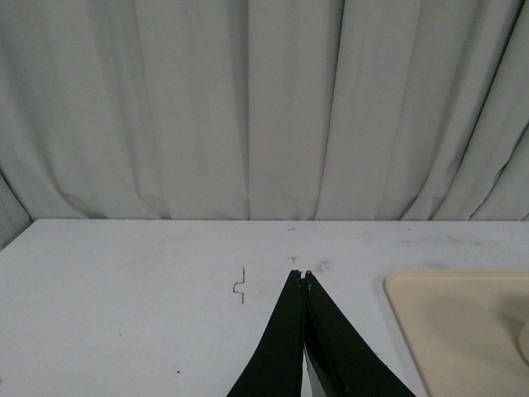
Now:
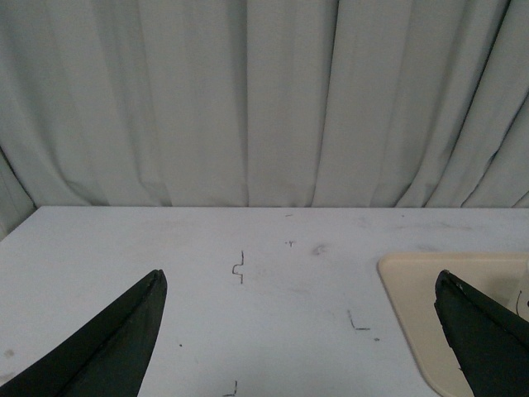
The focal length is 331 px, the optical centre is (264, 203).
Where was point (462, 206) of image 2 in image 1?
[470, 219]
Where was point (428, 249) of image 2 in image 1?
[436, 265]
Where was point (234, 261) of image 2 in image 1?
[235, 279]
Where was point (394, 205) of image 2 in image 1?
[400, 218]
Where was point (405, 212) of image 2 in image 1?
[411, 225]
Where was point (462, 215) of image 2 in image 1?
[470, 228]
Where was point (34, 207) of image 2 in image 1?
[30, 220]
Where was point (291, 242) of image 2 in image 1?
[294, 258]
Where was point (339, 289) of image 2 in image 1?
[344, 310]
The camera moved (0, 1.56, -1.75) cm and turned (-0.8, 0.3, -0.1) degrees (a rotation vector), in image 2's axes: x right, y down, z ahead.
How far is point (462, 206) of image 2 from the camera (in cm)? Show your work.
Same point in image 1: (470, 219)
Lens distortion: small
Corrected for the turn = (470, 219) rotated by (0.8, -0.3, 0.1) degrees = (467, 215)
Shift in y = 215 - 206 = 9 px, too small to triangulate
Depth by eye ≈ 63.0 cm
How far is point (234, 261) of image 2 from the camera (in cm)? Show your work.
Same point in image 1: (235, 279)
Lens distortion: small
Corrected for the turn = (235, 279) rotated by (0.8, -0.3, 0.1) degrees = (233, 274)
Shift in y = 274 - 261 = 13 px
Pixels from centre = 274 - 203 = 71 px
Depth = (focal length * move down - pixels from centre * move ahead) / shift = (331 * 1.56 - 71 * (-1.75)) / 13 = (516.36 - (-124.25)) / 13 = 640.61 / 13 = 49.3 cm
